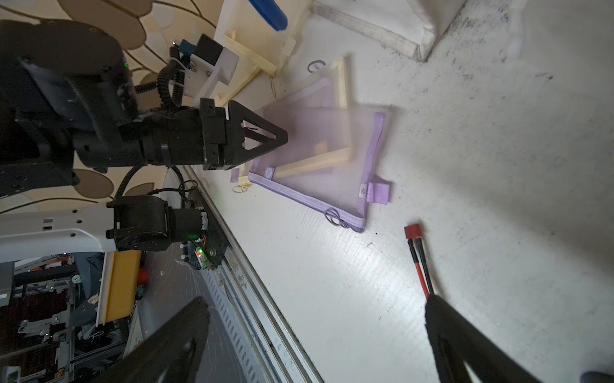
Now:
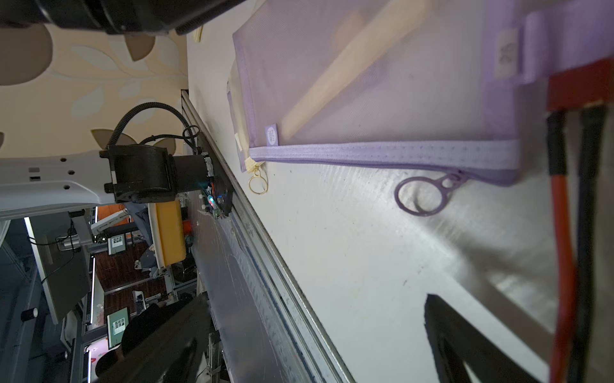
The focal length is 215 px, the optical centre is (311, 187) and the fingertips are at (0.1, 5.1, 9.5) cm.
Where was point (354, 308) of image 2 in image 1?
[342, 342]
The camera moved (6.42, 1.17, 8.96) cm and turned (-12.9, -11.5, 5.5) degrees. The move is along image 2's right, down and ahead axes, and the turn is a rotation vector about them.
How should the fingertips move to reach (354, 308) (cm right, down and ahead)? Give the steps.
Same point in image 1: (342, 342)
Lens distortion: small
Without the rotation = (342, 342) rotated by (12.9, 11.5, -5.5) degrees = (393, 278)
Shift in x = 393 − 354 = 39 px
Pixels from centre = 393 − 311 = 82 px
Depth = (focal length × move right − pixels from centre × move ahead) ÷ shift = (215 × 6.42 − 82 × 8.96) ÷ 39 = (1380.3 − 734.72) ÷ 39 = 645.58 ÷ 39 = 16.6 cm
Right of the camera ≈ 3.3 cm
Down from the camera ≈ 8.7 cm
Offset = (right, down, depth) − fingertips = (3.3, 8.7, 16.6) − (0.1, 5.1, 9.5) = (3.2, 3.6, 7.1) cm
Is that point where the fingertips would close? no
